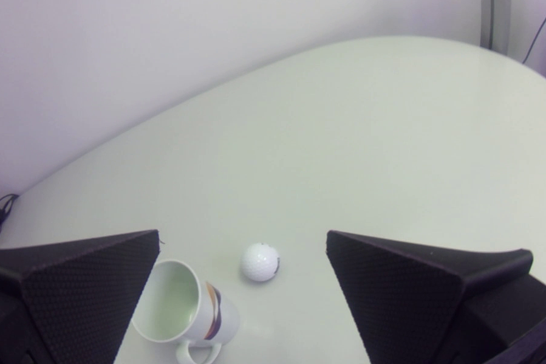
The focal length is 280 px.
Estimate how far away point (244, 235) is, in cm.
35.0
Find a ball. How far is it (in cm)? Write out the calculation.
Position in the image: (260, 261)
Edges: (241, 263), (279, 263)
Apparent size = 279 − 241 = 38 px
Actual size ≈ 4.0 cm
Depth = focal length × actual size / apparent size = 280 × 4.0 / 38 = 29.5 cm
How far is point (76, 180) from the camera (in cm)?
65.1
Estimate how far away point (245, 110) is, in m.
0.53
